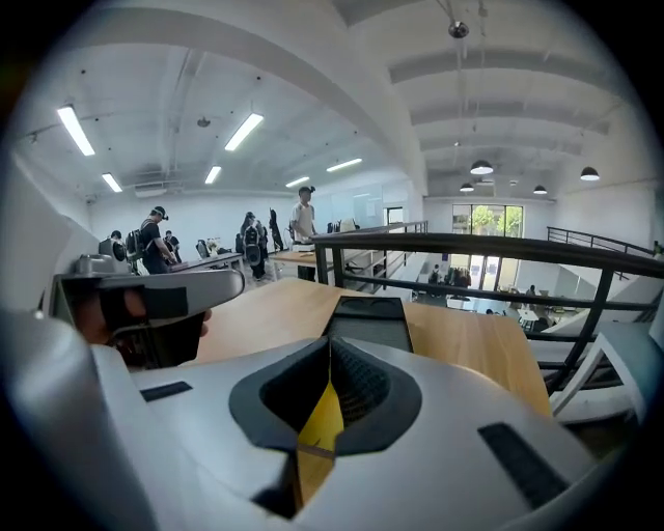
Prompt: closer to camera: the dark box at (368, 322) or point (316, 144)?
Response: Should be the dark box at (368, 322).

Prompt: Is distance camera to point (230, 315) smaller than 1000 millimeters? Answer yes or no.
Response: Yes

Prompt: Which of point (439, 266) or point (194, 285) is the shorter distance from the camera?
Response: The closer one is point (194, 285).

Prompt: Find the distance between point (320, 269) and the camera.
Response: 1010 millimeters, roughly.

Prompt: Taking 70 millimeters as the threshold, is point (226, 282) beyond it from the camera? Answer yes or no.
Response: Yes

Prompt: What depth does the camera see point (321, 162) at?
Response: 5253 millimeters, roughly.

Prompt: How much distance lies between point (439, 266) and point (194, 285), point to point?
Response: Somewhere around 7717 millimeters.

